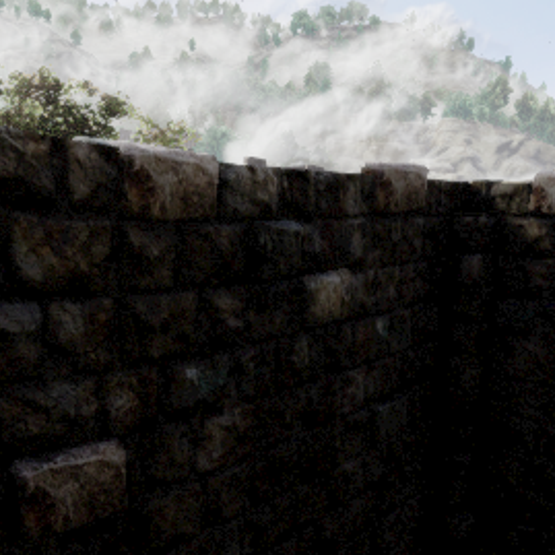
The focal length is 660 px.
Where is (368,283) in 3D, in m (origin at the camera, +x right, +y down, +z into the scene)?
(0.78, 0.06, 5.56)

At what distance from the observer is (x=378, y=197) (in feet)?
17.9

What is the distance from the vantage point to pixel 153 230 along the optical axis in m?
3.83

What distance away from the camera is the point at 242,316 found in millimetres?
4436

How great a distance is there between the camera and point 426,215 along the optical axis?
6.26m

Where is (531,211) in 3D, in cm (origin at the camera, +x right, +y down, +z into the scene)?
(254, -66, 650)

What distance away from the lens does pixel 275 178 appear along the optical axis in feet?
14.9

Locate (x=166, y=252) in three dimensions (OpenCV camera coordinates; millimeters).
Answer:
(-613, -125, 3912)

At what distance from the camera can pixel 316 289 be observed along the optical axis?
4.91 m

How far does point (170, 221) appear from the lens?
12.7 ft

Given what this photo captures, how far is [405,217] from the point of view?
19.5 feet

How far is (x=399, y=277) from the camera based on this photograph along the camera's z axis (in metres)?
5.97
